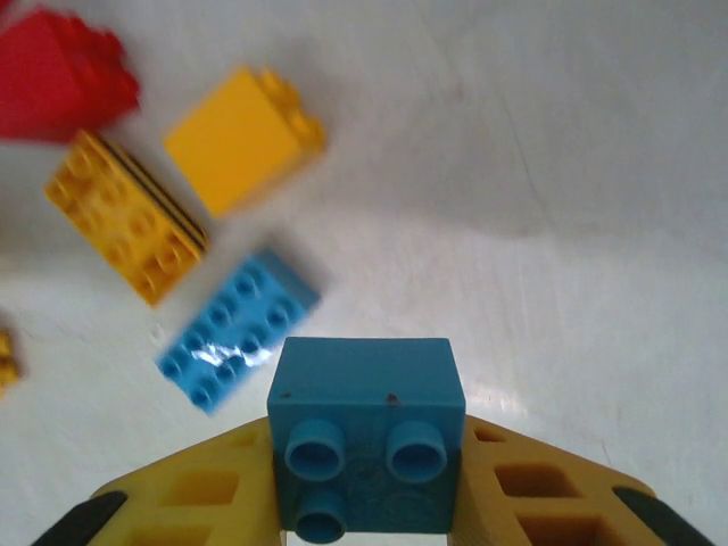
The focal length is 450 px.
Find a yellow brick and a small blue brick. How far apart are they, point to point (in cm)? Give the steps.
Yellow brick: at (248, 133), depth ~ 14.0 cm
Small blue brick: at (264, 300), depth ~ 16.5 cm
Difference in the image plane ~ 5.4 cm
Depth difference = 16.5 - 14.0 = 2.5 cm
Straight-line distance = sqrt(difference in the image plane**2 + depth difference**2) = sqrt(5.4**2 + 2.5**2) = 6.0 cm
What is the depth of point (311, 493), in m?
0.077
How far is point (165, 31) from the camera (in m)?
0.169
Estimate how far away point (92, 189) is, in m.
0.168
